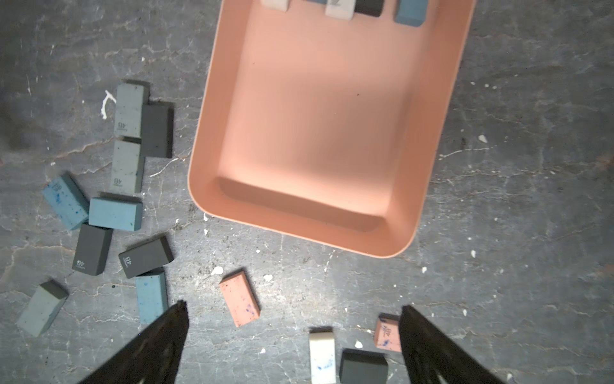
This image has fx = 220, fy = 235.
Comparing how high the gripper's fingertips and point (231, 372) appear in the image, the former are higher.
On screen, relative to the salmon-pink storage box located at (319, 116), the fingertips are lower.
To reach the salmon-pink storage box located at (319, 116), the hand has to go right.
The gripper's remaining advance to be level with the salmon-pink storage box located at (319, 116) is 15 centimetres.
